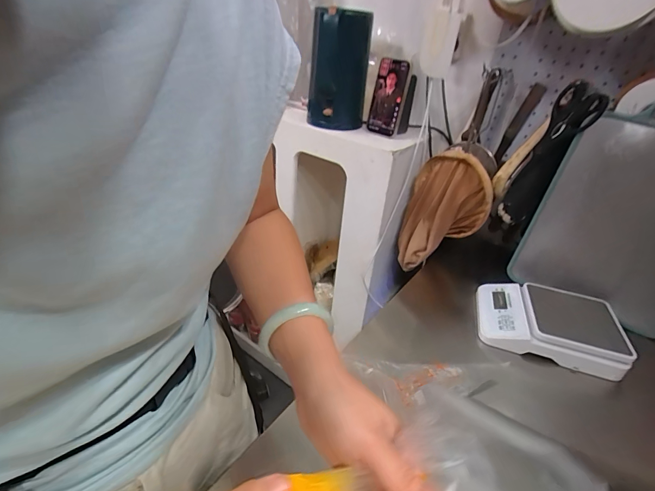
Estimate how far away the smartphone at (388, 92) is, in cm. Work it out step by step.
Edges: (396, 59), (380, 134)
Physical size parallel to the image plane: about 17.5 cm
Size in pixels = sqrt((396 - 380)^2 + (134 - 59)^2) = 77 px
Focal length: about 360 px
Depth = focal length * physical size / size in pixels = 360 * 17.5 / 77 = 81.8 cm
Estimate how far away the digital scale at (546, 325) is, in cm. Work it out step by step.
Edges: (475, 304), (635, 349)
Physical size parallel to the image plane: about 29.3 cm
Size in pixels = sqrt((635 - 475)^2 + (349 - 304)^2) = 166 px
Depth = focal length * physical size / size in pixels = 360 * 29.3 / 166 = 63.5 cm
